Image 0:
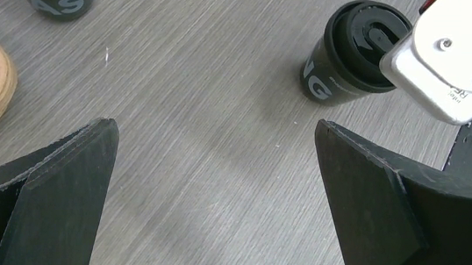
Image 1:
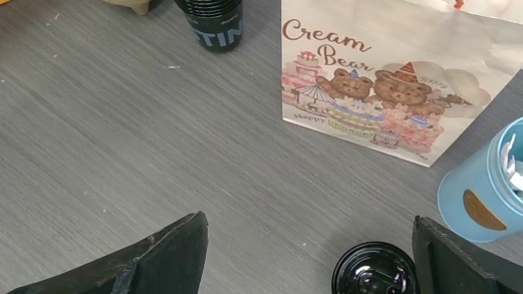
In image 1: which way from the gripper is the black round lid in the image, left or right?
right
